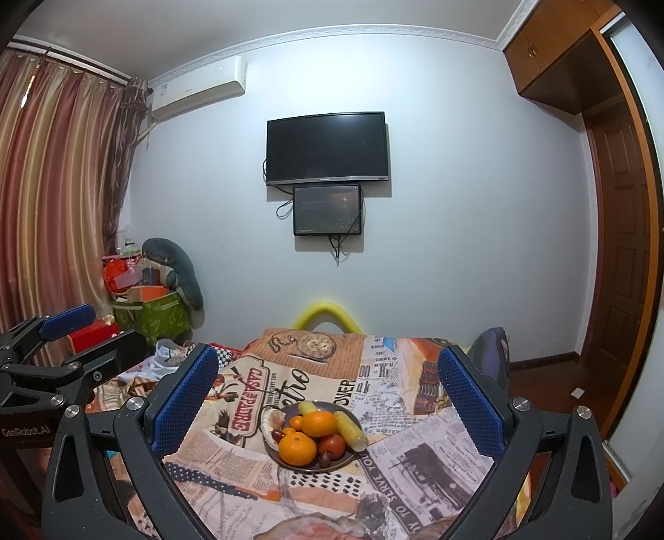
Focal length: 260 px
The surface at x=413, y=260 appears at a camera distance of 1.52 m.
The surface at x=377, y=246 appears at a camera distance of 1.54 m.
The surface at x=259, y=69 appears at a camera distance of 1.45 m.
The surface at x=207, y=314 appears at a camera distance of 1.74 m.
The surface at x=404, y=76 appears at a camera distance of 1.35 m.
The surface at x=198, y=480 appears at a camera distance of 0.29 m.
